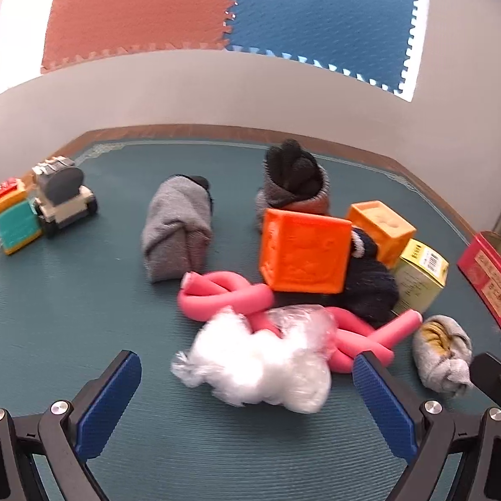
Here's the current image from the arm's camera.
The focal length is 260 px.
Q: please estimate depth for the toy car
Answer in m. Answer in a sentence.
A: It's 0.204m away.
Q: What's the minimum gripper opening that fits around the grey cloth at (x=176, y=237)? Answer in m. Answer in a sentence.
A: It's about 0.051m across.
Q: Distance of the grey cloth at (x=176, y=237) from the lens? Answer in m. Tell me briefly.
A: Roughly 0.177m from the viewpoint.
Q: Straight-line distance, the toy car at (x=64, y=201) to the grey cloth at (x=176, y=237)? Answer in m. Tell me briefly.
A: Roughly 0.144m.
